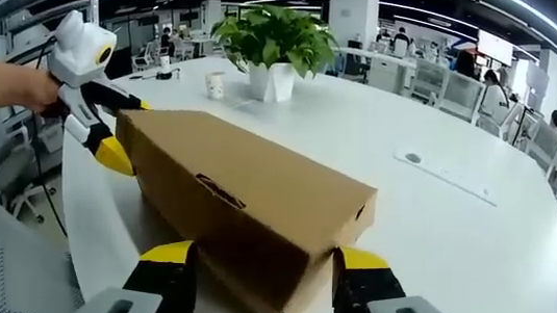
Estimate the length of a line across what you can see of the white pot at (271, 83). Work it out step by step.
Physical size ≈ 14.4 cm
Edges: (249, 81), (294, 83)
Apparent size = √((294 − 249)² + (83 − 81)²) = 45 px
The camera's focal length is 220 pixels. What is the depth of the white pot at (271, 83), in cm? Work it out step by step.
Depth = focal length × physical size ÷ apparent size = 220 × 14.4 ÷ 45 = 70.4 cm
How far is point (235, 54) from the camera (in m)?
0.67
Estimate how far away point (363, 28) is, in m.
4.34
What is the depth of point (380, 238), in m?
0.24
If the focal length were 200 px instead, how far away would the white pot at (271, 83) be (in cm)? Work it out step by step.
Depth = focal length × physical size ÷ apparent size = 200 × 14.4 ÷ 45 = 64.0 cm
